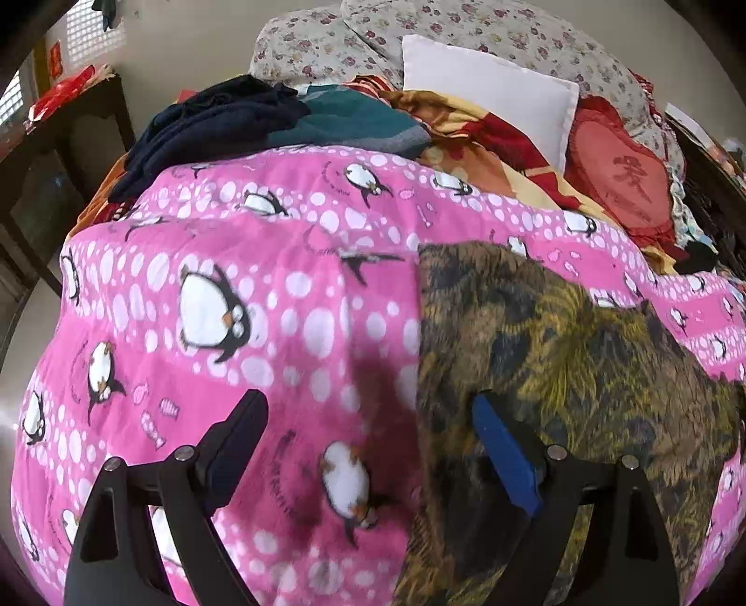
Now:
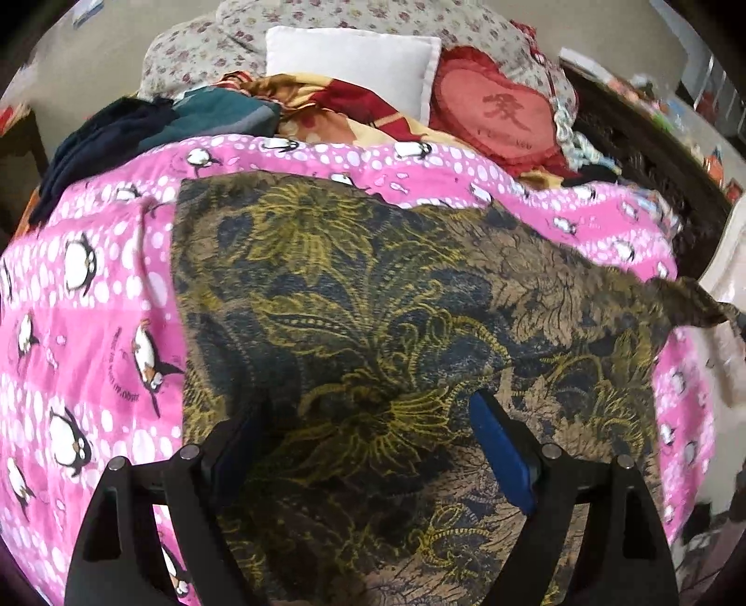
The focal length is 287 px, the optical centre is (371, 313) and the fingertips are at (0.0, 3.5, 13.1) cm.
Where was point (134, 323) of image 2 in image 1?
[324, 436]
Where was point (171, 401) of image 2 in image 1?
[382, 541]
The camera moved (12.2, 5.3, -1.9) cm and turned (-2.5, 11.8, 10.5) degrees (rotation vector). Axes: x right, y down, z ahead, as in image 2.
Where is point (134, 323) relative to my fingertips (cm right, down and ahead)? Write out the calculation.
Match in image 1: (324, 436)
Lens distortion: too large to triangulate
Depth ≈ 14.1 cm
Right of the camera ≈ -15.5 cm
Down from the camera ≈ 0.6 cm
Offset = (right, down, depth) - fingertips = (-15.5, 0.6, 14.1) - (0.0, 3.5, 13.1) = (-15.5, -2.9, 1.0) cm
Between the fingers? no
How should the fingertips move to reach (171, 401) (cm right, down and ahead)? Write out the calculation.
Match in image 1: (382, 541)
Lens distortion: too large to triangulate
Depth ≈ 13.6 cm
Right of the camera ≈ -12.0 cm
Down from the camera ≈ 5.3 cm
Offset = (right, down, depth) - fingertips = (-12.0, 5.3, 13.6) - (0.0, 3.5, 13.1) = (-12.0, 1.8, 0.5) cm
Between the fingers? no
